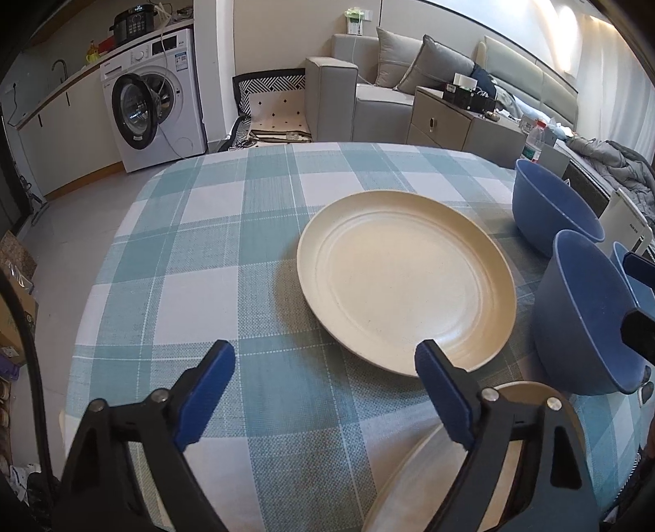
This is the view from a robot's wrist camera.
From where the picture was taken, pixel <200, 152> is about 1283mm away.
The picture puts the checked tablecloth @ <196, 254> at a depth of 224mm.
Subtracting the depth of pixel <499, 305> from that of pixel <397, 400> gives -36mm.
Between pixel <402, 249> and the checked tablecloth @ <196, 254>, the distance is 201mm.
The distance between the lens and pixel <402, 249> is 236mm.
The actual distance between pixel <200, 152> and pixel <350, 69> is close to 974mm.
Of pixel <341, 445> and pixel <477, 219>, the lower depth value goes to pixel <341, 445>.
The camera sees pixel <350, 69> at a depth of 908mm.
